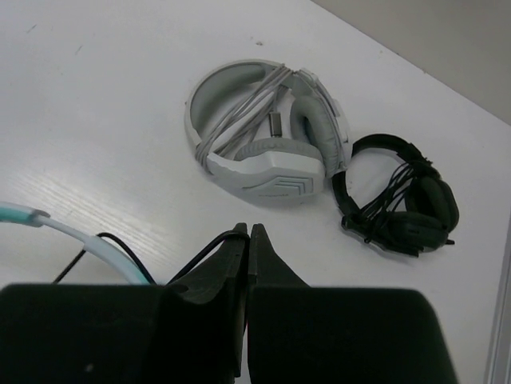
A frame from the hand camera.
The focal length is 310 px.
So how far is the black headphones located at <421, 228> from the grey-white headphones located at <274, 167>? They're about 8.4 inches apart.
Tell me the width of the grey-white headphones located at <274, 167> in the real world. I'd estimate 7.9 inches.
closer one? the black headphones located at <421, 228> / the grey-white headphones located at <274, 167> The grey-white headphones is closer.
